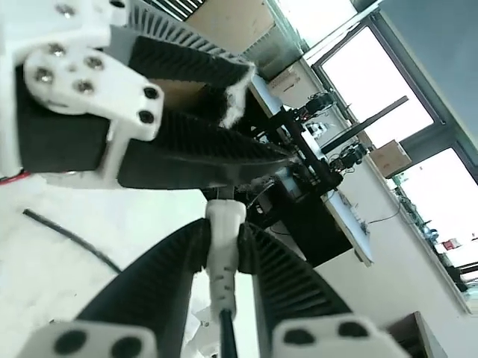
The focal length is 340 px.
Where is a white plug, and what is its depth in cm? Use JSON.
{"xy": [225, 242], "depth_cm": 12.2}
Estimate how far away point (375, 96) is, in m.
2.140
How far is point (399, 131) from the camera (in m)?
2.139
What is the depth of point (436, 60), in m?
1.883
